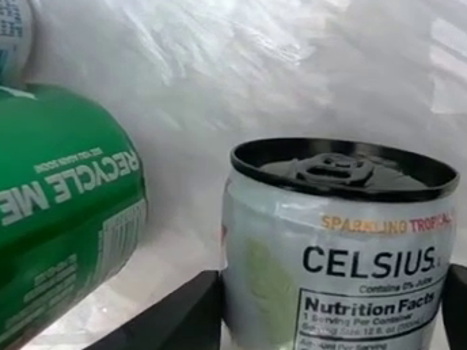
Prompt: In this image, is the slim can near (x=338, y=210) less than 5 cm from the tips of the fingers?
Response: Yes

